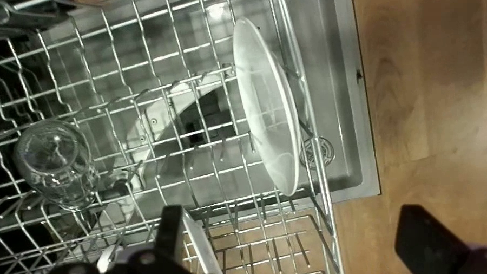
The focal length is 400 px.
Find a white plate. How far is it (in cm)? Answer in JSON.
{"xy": [272, 139], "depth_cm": 48.7}
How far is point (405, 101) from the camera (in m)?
1.080
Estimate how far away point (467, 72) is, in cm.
103.8
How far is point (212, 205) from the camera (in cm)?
60.8
